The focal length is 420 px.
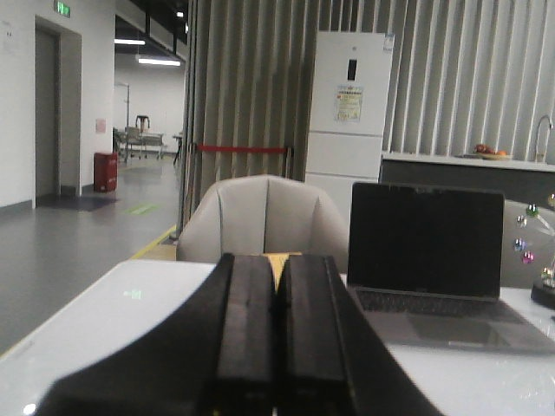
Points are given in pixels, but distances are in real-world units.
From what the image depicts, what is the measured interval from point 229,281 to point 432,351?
1.996 feet

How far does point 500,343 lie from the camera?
643 mm

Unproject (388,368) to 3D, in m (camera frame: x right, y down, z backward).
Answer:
(0.019, 0.032, -0.075)

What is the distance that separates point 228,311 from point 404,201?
31.70 inches

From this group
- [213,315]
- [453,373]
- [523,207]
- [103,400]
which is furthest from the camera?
[523,207]

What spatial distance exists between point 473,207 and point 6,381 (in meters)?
0.807

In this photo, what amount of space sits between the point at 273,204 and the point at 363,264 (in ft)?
1.424

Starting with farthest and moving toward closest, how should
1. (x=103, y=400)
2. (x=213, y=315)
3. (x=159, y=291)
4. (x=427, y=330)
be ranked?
(x=159, y=291) → (x=427, y=330) → (x=213, y=315) → (x=103, y=400)

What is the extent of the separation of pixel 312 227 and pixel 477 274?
462 mm

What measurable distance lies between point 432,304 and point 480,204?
22.7 cm

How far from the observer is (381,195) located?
0.851 metres

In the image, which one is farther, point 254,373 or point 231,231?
point 231,231

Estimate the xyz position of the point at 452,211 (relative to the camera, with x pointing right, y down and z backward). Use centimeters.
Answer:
(34.6, 4.6, -85.0)

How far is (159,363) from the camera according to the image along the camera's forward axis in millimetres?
71

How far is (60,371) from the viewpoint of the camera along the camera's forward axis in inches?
20.29

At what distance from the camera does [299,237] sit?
3.978ft

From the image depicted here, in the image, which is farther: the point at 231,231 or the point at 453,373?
the point at 231,231

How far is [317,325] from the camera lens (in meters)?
0.086

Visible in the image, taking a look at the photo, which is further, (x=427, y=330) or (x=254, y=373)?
(x=427, y=330)

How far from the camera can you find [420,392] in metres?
0.071

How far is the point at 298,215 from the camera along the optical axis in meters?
1.212

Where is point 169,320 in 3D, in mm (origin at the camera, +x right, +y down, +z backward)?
(-21, 26, -84)

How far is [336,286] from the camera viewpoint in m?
0.102
